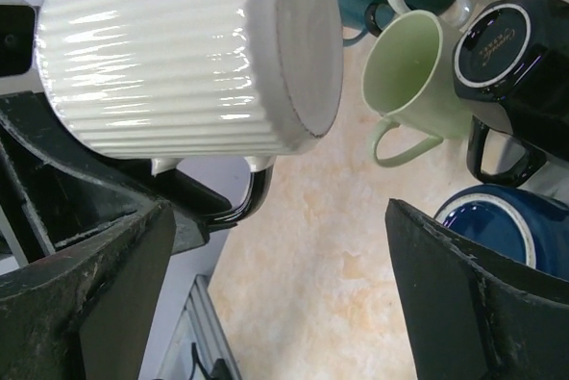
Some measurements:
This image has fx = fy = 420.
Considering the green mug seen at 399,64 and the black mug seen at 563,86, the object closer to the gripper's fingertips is the black mug.
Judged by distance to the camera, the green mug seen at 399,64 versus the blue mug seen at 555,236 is farther.
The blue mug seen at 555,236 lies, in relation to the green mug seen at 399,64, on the right side of it in the image.
